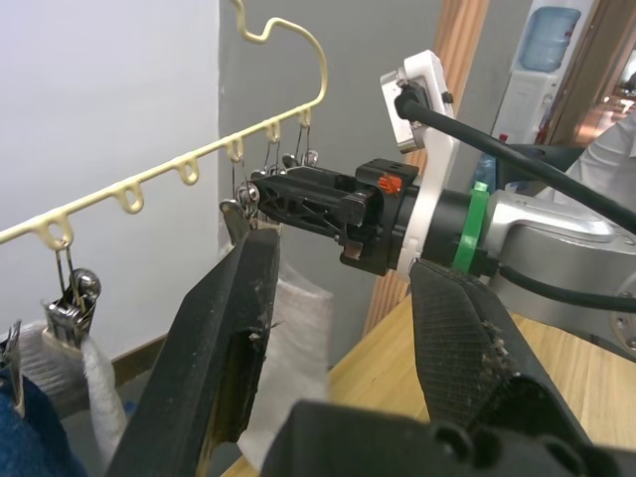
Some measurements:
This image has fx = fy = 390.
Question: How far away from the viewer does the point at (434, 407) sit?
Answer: 3.0 in

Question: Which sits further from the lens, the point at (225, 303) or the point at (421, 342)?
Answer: The point at (421, 342)

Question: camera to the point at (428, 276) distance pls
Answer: 3.7 in

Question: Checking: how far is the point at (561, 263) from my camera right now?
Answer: 7.0 in

